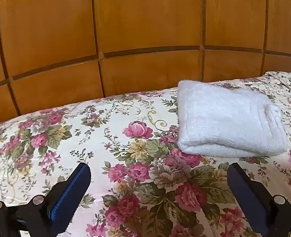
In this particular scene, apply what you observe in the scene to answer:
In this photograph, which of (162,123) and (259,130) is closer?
(259,130)

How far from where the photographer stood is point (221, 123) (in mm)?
266

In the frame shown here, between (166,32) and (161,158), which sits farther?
(166,32)

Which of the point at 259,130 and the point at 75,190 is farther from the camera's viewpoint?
the point at 259,130

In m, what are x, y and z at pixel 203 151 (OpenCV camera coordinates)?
(0.100, 0.058, 0.274)

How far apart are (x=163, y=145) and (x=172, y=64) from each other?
37.4cm

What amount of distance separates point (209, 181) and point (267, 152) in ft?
0.41

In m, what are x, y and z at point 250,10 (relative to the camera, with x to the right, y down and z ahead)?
(0.454, -0.483, 0.510)

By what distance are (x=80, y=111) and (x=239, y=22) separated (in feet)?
2.31

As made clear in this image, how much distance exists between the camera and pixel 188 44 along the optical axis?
562 mm

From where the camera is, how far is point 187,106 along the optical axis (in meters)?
0.32

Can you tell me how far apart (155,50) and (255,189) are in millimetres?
557

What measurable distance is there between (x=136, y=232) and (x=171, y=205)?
2.47 inches

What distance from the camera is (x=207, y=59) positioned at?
606 millimetres

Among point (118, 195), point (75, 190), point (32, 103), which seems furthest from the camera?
point (32, 103)

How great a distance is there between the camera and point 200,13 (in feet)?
1.65

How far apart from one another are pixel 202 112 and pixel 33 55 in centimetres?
56.6

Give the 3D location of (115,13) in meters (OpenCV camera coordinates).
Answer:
(-0.102, -0.338, 0.458)

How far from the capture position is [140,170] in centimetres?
26.9

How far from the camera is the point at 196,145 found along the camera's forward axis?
0.27 metres

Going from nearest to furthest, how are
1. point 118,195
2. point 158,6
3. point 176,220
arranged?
point 176,220, point 118,195, point 158,6

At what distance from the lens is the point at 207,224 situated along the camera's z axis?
0.574ft

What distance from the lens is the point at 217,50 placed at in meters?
0.59
